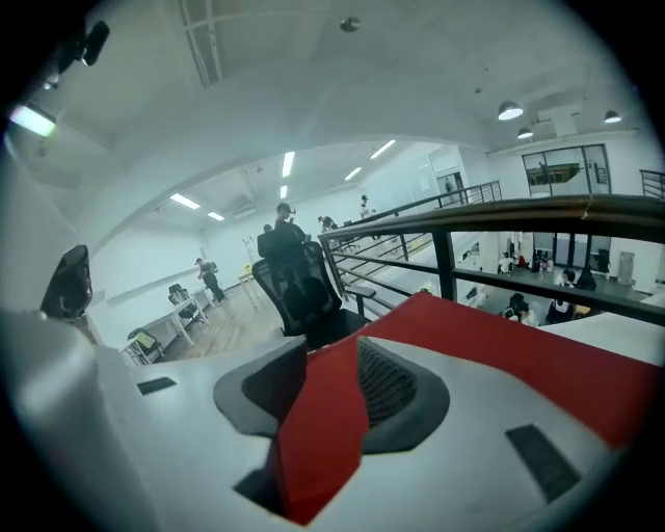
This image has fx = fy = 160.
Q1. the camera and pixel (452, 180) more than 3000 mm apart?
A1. Yes.

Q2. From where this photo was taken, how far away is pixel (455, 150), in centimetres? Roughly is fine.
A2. ~343 cm.

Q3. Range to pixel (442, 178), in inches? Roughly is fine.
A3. ~170 in.

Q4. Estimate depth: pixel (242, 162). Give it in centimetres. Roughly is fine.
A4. ~163 cm.

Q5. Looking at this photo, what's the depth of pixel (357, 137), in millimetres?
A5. ~2114 mm.

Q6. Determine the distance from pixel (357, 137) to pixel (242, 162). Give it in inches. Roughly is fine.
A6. ~71 in.

